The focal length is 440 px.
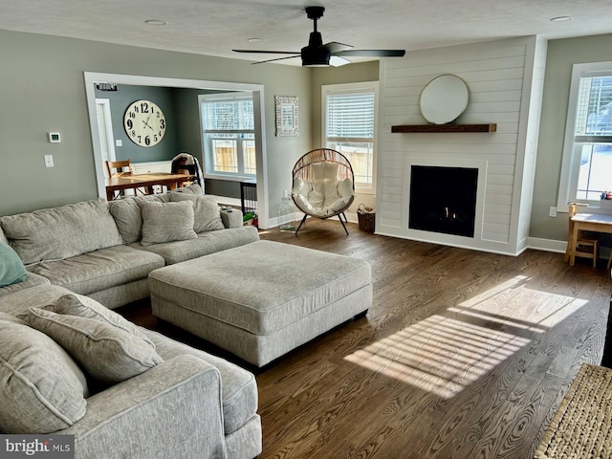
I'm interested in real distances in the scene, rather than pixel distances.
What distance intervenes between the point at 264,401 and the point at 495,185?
12.5ft

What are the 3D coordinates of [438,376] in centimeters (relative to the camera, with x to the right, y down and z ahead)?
(79, 88, 266)

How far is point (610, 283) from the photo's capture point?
4125mm

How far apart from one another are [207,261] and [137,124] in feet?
19.7

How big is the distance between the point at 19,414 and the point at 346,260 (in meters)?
2.36

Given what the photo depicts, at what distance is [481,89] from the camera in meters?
4.97

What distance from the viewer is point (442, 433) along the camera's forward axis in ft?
7.11

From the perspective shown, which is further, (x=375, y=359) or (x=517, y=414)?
(x=375, y=359)

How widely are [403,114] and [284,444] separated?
4483 mm

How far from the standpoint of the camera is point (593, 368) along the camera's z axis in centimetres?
205

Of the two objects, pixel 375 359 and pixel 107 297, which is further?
pixel 107 297

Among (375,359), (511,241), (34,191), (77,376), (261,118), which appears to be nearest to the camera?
(77,376)

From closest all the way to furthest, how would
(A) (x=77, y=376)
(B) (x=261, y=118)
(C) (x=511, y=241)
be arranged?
(A) (x=77, y=376)
(C) (x=511, y=241)
(B) (x=261, y=118)

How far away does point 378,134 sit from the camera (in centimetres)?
614

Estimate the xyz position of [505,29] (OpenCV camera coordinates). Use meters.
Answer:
(1.89, -1.90, 4.20)

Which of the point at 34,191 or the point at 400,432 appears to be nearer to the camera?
the point at 400,432

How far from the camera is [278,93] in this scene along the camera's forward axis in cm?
645

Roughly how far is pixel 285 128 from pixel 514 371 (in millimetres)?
4865

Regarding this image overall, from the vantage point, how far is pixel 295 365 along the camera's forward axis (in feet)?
9.19

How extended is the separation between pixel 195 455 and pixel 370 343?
169 centimetres

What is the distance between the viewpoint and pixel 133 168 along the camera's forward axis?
832 centimetres

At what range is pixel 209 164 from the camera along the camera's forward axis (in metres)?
8.91

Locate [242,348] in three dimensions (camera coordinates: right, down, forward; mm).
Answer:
(-385, 720, 2682)
